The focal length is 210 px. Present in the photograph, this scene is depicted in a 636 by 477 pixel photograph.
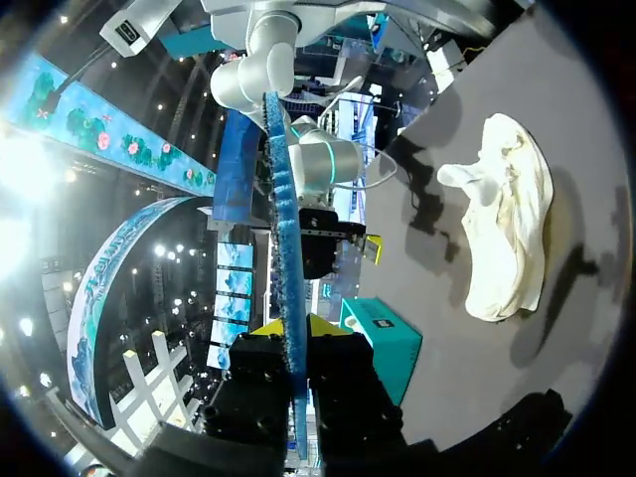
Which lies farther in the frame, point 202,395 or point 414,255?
point 202,395

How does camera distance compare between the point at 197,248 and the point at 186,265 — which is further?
the point at 197,248

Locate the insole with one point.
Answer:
(284, 228)

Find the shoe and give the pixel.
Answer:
[507,228]

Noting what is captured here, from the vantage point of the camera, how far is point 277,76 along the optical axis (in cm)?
34.0

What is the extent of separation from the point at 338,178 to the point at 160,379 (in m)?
5.708

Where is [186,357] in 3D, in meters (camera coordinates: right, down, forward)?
(-3.709, 3.533, 4.675)

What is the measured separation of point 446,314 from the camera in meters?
0.359

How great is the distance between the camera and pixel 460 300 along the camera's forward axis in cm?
32.3

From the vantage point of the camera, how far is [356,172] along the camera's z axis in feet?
1.421

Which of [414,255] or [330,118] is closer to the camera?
[414,255]

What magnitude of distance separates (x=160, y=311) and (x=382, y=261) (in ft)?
17.990

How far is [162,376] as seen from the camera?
3.259 m

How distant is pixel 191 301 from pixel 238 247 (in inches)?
87.86

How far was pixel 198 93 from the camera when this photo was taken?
3.976 meters

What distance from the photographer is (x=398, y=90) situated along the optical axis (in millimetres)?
2016

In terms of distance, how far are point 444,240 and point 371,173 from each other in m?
0.645

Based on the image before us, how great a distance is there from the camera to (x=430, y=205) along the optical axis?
0.461m

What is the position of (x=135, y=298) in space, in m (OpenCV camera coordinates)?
(-3.872, 1.335, 3.274)
